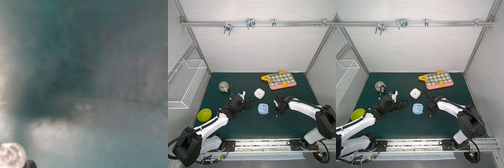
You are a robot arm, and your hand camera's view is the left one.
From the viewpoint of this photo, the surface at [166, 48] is 12.0 centimetres away.
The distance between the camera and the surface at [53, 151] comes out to 13.3 centimetres.
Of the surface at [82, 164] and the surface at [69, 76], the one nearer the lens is the surface at [69, 76].
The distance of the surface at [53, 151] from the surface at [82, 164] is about 1.9 centimetres.
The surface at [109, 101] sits 12.6 centimetres from the camera.
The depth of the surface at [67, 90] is 11.8 centimetres.
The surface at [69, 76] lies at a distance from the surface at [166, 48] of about 4.5 centimetres.
